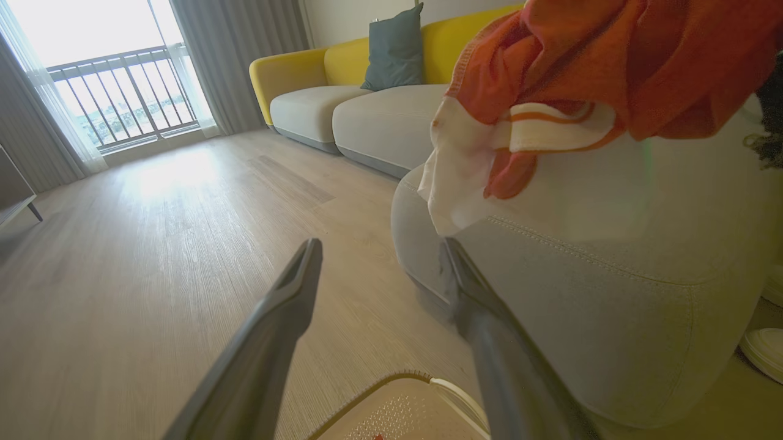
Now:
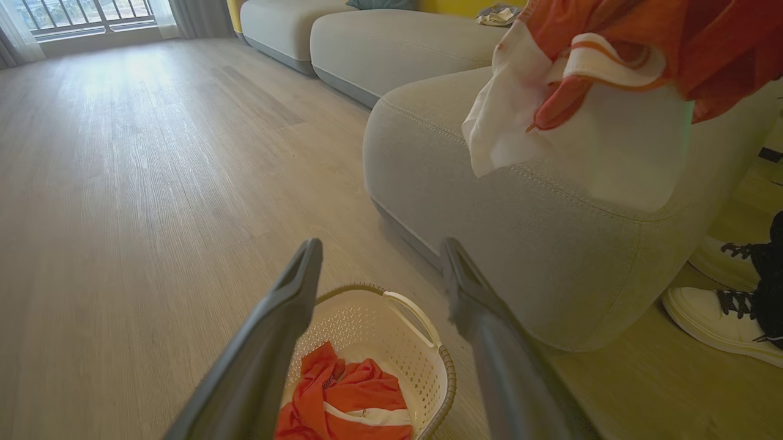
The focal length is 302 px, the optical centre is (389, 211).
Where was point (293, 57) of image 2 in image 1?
[319, 140]
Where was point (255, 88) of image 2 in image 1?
[288, 172]
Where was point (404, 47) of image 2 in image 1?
[418, 121]
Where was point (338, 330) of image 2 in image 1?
[388, 422]
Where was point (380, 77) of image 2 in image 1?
[400, 149]
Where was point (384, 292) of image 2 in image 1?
[431, 379]
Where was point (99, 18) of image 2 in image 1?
[152, 128]
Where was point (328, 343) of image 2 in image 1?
[379, 437]
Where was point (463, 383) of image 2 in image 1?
out of view
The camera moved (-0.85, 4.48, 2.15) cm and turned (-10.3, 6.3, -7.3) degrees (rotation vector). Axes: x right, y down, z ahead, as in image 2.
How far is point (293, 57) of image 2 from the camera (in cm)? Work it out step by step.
Match in image 1: (319, 140)
Lens distortion: small
Corrected for the turn = (319, 140) rotated by (10.3, -6.3, 7.3) degrees = (291, 65)
Parallax in y = 65 - 57 = 8 px, too small to triangulate
Depth: about 179.2 cm
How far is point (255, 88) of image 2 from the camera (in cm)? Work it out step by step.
Match in image 1: (288, 172)
Lens distortion: small
Corrected for the turn = (288, 172) rotated by (10.3, -6.3, 7.3) degrees = (254, 96)
Parallax in y = 96 - 88 = 8 px, too small to triangulate
Depth: about 168.8 cm
